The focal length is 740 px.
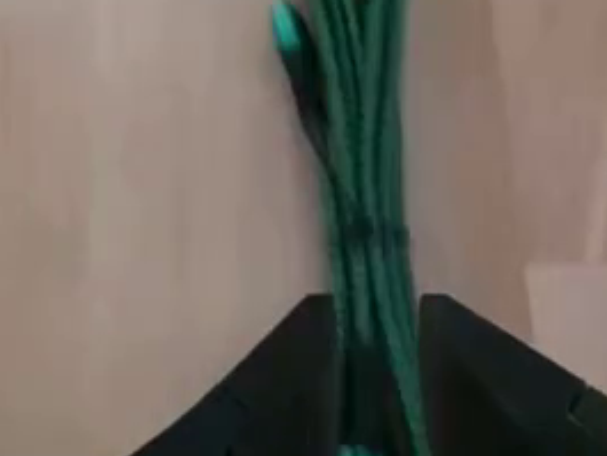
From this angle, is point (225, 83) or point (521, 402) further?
point (225, 83)

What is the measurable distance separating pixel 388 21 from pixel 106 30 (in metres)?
0.064

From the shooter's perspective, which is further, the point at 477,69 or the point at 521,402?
the point at 477,69

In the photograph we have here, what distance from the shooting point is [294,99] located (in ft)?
0.547

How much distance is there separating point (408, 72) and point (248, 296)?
0.064m

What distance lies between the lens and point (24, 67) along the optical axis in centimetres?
16.5

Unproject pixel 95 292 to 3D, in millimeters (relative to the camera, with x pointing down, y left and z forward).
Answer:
(13, 43, 155)

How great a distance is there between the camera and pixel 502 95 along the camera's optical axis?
17.3 cm

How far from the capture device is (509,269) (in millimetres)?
163

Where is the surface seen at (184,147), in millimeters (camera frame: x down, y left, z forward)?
(-18, 26, 164)

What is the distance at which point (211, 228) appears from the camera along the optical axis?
0.160m

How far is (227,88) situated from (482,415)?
109 millimetres

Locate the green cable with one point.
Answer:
(356, 85)

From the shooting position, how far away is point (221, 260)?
0.159 meters

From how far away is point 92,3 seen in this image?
0.170 meters

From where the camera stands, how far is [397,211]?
0.517ft

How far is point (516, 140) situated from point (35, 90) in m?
0.109
